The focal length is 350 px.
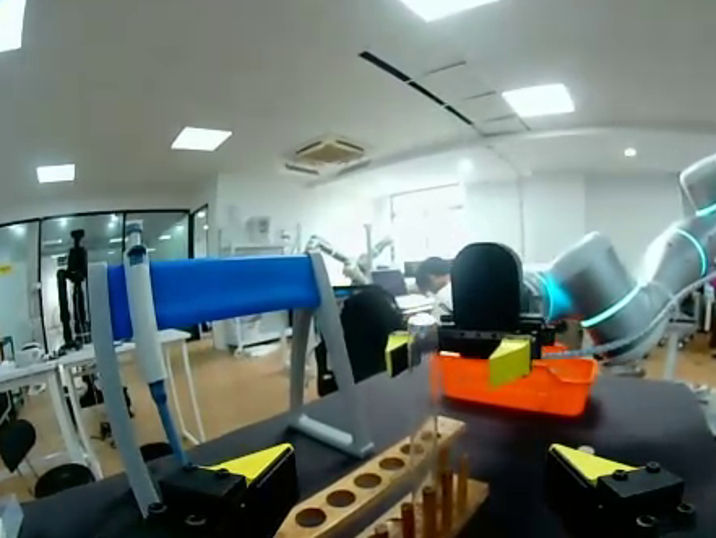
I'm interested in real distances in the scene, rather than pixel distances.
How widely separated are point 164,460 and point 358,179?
534.6cm

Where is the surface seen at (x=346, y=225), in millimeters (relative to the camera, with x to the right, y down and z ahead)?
(-213, -784, 6150)

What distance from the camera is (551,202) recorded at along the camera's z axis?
4633mm

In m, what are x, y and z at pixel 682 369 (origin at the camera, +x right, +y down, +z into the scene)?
(3.117, 0.855, 2.126)

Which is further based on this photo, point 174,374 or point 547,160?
point 547,160

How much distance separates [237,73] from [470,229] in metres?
4.431

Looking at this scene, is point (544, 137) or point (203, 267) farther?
point (544, 137)

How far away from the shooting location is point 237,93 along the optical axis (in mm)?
2658

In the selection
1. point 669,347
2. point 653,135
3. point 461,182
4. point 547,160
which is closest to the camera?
point 669,347

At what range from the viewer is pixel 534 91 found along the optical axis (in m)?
2.505

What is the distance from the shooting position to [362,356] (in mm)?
1506

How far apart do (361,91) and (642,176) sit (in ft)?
13.526

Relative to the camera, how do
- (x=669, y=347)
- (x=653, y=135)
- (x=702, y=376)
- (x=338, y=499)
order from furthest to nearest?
1. (x=653, y=135)
2. (x=702, y=376)
3. (x=669, y=347)
4. (x=338, y=499)

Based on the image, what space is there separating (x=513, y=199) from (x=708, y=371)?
151.62 inches

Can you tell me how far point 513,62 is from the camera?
7.076ft

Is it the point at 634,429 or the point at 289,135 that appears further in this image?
the point at 289,135

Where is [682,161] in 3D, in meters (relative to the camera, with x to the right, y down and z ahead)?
(4.099, -1.702, 2.884)

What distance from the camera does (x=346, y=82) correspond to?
266.0 centimetres

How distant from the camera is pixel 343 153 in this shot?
4.418 metres

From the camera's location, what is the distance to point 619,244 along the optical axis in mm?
3939

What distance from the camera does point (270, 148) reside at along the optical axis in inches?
161.60

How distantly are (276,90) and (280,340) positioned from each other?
3391 mm

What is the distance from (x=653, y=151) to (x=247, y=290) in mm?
4752
